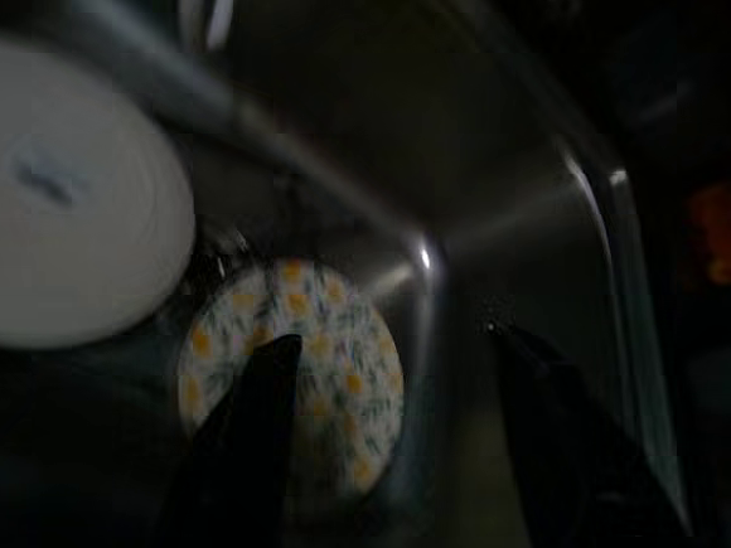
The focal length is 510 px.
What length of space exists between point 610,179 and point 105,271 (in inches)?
15.73

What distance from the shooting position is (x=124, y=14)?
388 mm

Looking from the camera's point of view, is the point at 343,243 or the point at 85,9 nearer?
the point at 85,9

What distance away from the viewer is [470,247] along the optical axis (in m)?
0.505

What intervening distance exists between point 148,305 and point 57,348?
5.9 cm

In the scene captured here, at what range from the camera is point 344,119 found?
1.460ft

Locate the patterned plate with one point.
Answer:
(305,374)

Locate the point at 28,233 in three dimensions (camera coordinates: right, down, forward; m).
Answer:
(-0.192, -0.023, 0.285)

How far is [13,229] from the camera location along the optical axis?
28.1 centimetres

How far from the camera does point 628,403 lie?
0.355 m

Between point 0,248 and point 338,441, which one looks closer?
point 0,248

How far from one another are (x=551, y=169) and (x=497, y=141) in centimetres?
5.5

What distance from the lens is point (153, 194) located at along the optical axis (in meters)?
0.348

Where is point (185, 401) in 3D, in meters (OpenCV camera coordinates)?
(-0.120, 0.085, 0.339)

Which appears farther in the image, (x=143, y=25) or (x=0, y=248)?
(x=143, y=25)

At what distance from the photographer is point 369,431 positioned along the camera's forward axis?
422mm

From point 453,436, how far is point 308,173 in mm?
273

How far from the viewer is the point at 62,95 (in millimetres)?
326
